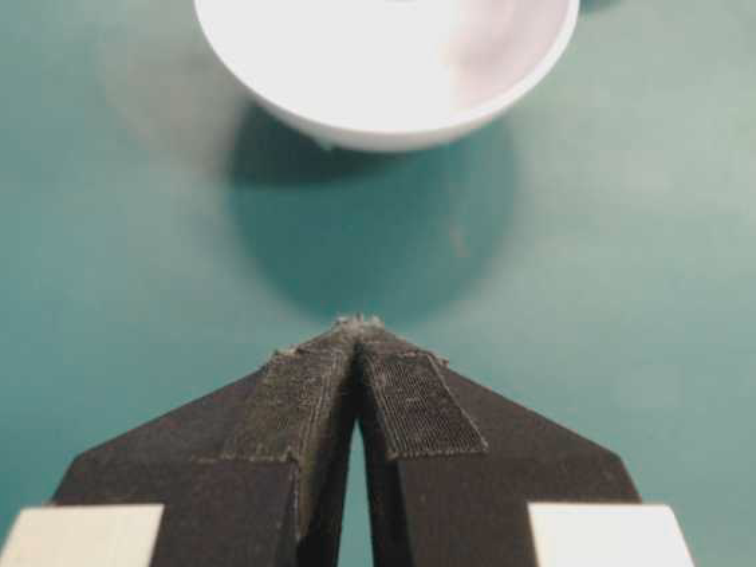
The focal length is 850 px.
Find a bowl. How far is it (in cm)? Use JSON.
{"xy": [337, 66], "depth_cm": 31.2}
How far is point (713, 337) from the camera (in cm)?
26.7
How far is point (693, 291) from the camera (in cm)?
27.6
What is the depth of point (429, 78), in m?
0.310
